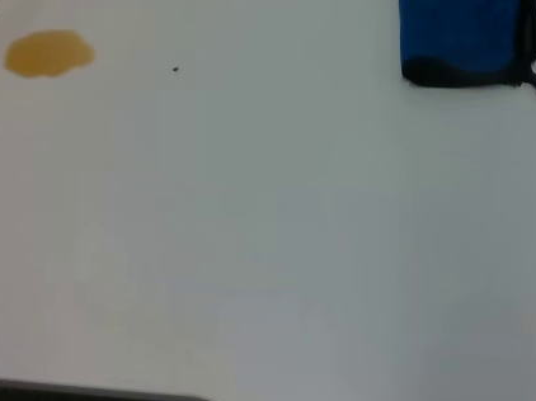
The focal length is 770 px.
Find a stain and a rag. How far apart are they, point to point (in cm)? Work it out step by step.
Stain: pixel (48, 53), depth ≈ 59.5 cm
Rag: pixel (466, 23), depth ≈ 59.8 cm
Difference across the image ≈ 32.1 cm
Depth difference = 59.8 - 59.5 = 0.3 cm
Total distance = √(difference across the image² + depth difference²) = √(32.1² + 0.3²) = 32.1 cm
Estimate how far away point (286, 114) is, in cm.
56.9
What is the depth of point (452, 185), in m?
0.539
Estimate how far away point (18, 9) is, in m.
0.618
